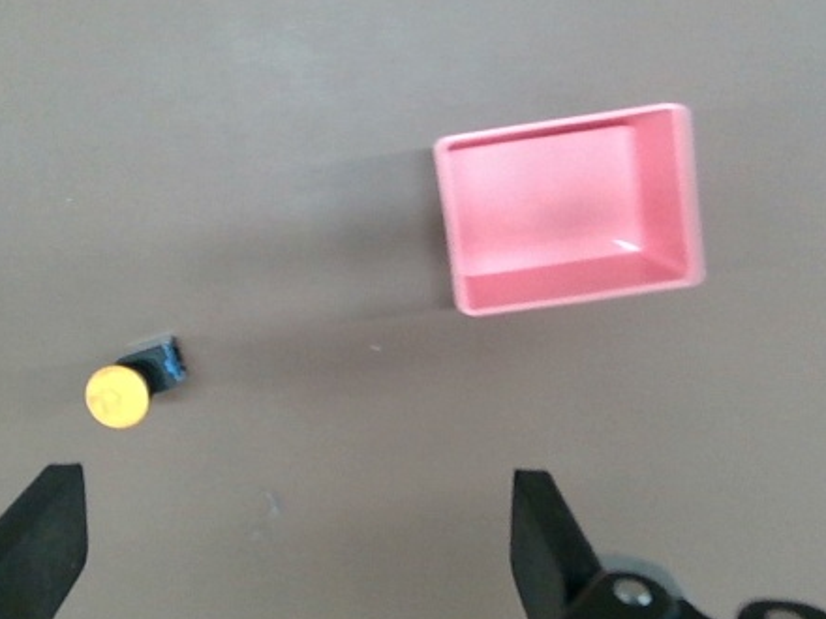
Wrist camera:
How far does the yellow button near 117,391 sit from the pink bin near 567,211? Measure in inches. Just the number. 12.4
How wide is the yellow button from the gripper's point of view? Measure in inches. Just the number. 1.5
